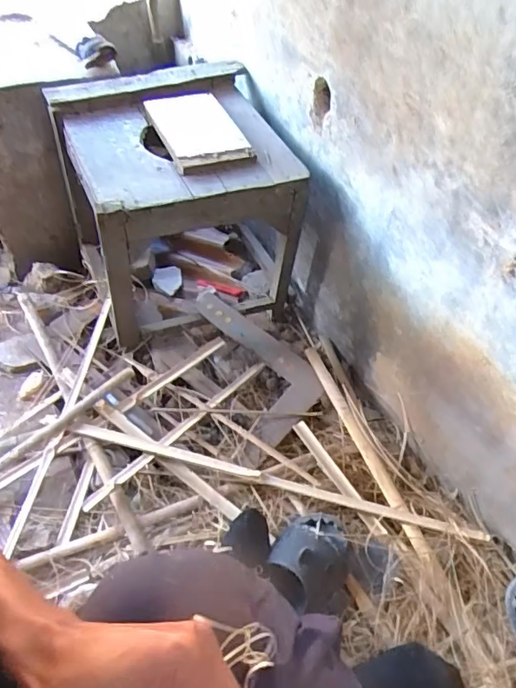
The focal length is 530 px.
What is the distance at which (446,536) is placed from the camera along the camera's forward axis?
2.920 ft

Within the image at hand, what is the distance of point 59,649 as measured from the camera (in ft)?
0.968

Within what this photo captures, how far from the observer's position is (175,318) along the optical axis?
127.6 centimetres

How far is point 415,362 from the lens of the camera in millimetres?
1009

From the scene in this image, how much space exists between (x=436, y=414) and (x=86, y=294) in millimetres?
825

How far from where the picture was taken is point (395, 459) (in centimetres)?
105.7

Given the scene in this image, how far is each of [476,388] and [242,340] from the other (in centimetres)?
53.5

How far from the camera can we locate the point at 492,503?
928 millimetres

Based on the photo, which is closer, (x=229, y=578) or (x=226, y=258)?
(x=229, y=578)

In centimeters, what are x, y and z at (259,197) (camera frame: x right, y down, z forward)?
(0.2, -27.2, 97.6)

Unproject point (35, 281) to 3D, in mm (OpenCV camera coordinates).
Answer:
(-566, -158, 1335)

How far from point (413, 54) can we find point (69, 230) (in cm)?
85.6

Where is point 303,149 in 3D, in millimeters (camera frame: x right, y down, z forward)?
(94, -402, 1088)

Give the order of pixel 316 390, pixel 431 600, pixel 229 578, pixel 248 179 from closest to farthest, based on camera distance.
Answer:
pixel 229 578, pixel 431 600, pixel 248 179, pixel 316 390

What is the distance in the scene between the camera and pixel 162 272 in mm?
1384

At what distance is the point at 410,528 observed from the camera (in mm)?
927

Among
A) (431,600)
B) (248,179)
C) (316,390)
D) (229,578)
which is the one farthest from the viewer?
(316,390)

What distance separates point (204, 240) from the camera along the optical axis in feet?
4.669

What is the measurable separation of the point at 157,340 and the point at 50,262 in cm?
36.7

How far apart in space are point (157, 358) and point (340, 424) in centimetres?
43.8

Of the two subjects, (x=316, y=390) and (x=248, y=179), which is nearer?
(x=248, y=179)

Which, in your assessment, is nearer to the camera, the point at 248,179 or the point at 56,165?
the point at 248,179

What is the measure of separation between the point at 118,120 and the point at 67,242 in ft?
1.145
